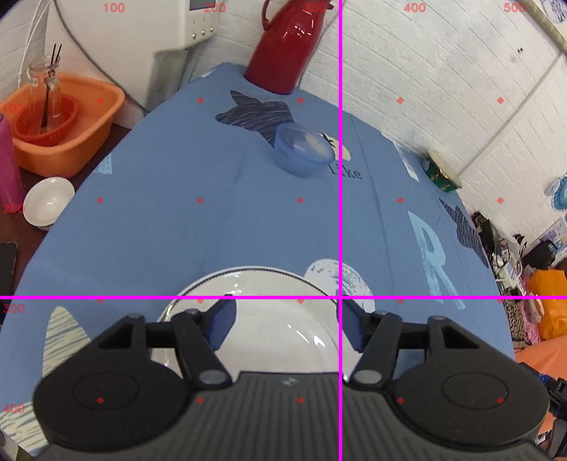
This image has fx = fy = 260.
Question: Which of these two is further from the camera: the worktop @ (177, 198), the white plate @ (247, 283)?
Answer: The worktop

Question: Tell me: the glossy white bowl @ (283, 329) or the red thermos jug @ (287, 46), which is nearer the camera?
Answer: The glossy white bowl

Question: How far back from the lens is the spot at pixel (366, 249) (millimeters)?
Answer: 378 mm

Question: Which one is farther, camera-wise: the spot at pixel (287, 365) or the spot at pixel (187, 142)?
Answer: The spot at pixel (187, 142)

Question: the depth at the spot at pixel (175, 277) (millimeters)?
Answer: 230 mm

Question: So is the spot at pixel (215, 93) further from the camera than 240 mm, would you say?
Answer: Yes

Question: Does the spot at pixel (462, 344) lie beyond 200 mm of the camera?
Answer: No

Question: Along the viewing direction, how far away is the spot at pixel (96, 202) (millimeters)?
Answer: 227 mm

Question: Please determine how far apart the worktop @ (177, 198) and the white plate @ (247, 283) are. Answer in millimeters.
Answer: 141 mm

